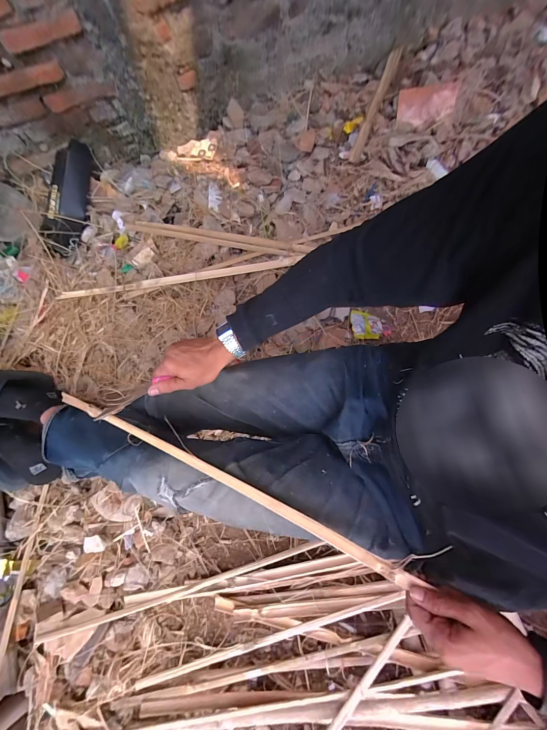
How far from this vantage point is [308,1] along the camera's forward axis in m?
0.952

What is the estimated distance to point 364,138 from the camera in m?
0.983

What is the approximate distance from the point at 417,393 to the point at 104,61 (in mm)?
1289

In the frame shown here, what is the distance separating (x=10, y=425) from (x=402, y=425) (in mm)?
900

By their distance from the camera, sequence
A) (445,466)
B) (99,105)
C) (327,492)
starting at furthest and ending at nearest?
(99,105), (327,492), (445,466)

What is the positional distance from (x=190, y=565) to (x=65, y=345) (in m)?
0.686

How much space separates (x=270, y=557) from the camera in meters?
0.676

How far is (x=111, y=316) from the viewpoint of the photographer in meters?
0.888

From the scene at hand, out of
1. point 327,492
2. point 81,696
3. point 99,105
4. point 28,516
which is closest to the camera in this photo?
point 327,492

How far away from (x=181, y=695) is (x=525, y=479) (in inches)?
30.89

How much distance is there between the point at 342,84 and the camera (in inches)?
44.97

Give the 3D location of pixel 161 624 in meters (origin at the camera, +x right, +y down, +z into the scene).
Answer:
(-0.256, 0.594, 0.666)

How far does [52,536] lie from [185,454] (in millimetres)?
539

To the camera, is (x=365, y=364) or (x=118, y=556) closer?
(x=365, y=364)

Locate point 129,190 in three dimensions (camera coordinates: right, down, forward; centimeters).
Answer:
(-50.6, -61.4, 102.3)

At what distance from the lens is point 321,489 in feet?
1.431

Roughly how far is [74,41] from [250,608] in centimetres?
156.7

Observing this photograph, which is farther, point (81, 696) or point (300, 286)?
point (81, 696)

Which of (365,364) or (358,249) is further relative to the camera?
(365,364)

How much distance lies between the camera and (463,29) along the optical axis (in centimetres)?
119.0

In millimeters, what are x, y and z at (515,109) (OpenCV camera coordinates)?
(869, -916, 1043)

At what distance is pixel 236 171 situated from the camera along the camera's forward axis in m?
0.987

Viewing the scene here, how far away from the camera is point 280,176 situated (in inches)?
39.32
